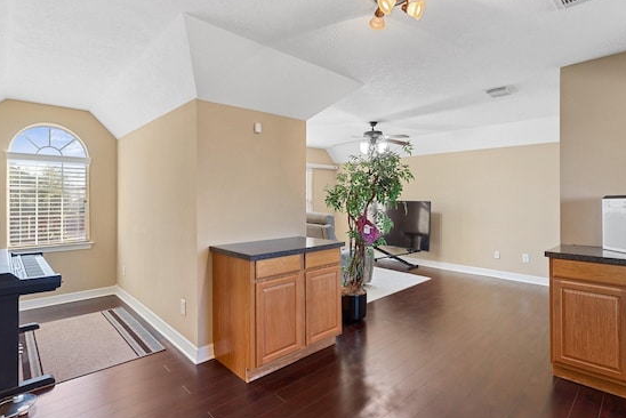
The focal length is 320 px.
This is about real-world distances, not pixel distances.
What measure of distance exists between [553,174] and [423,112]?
2.37m

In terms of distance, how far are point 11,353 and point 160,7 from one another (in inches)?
99.3

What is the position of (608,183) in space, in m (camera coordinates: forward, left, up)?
(2.62, -2.43, 0.21)

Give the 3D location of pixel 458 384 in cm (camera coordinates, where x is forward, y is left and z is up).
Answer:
(237, -106, -127)

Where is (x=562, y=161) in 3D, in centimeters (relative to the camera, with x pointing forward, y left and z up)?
(284, -223, 43)

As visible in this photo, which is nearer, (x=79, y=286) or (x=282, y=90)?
(x=282, y=90)

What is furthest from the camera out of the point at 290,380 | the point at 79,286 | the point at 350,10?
the point at 79,286

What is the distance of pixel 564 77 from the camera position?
9.29 ft

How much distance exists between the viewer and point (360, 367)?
2.64 meters

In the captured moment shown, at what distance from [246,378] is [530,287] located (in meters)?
4.52

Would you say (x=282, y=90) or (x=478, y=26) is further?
(x=282, y=90)

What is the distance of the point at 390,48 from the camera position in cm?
257

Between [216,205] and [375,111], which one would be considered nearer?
[216,205]

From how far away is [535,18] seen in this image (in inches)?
83.8

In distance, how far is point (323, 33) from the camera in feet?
7.67

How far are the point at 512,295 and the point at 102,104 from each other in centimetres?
589

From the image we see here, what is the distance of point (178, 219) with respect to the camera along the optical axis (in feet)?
9.82

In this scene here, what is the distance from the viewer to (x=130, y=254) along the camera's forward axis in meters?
4.15

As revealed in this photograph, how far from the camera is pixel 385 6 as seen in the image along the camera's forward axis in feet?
5.68

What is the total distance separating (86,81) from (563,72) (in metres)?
4.60

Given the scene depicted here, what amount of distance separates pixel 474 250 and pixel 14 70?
663 centimetres

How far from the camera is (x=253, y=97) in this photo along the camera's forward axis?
9.68 ft

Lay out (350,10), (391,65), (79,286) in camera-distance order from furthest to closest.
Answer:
(79,286)
(391,65)
(350,10)
